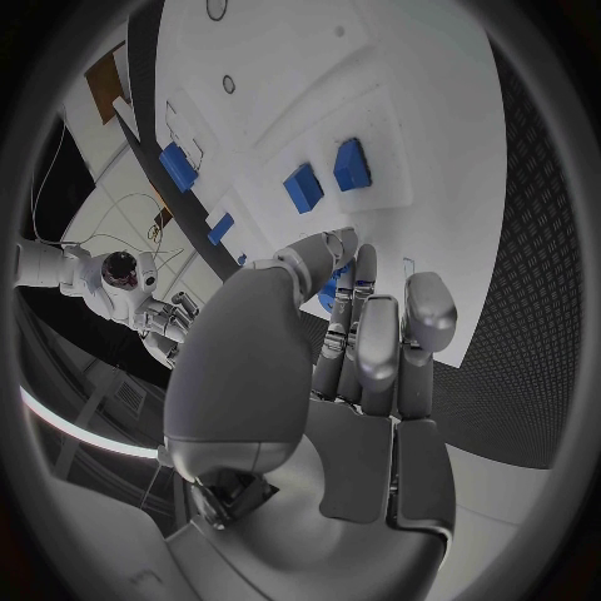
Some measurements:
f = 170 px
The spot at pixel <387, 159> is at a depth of 7cm.
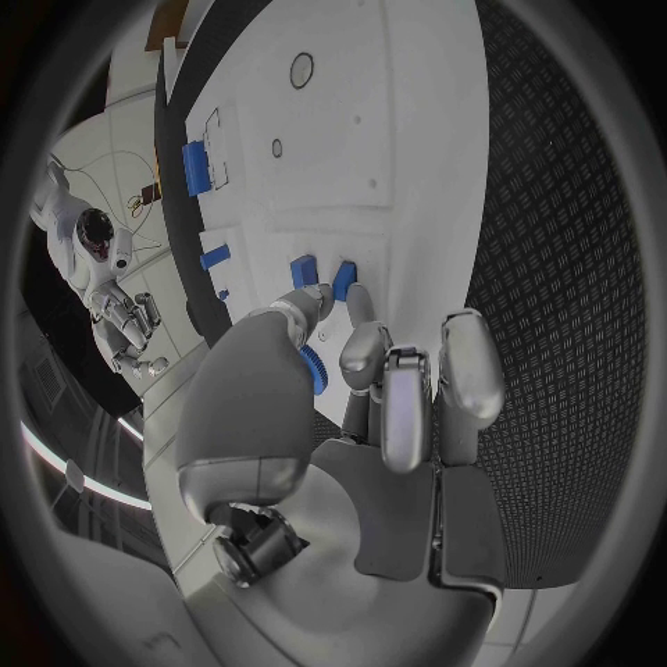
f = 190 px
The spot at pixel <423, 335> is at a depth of 12cm.
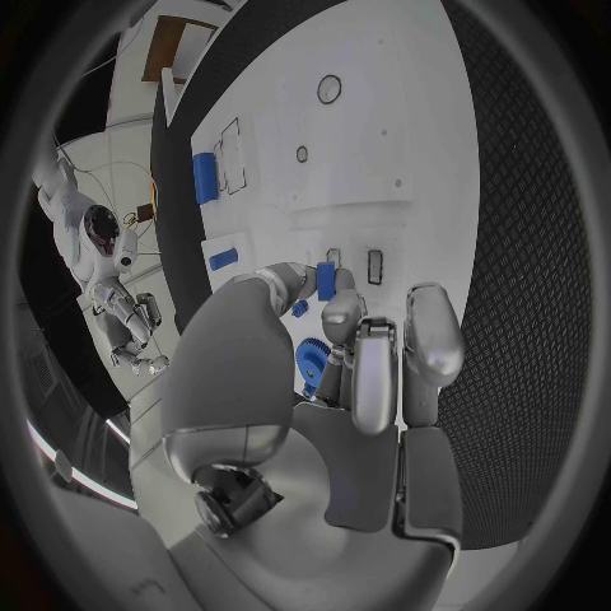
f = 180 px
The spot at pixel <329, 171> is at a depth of 12cm.
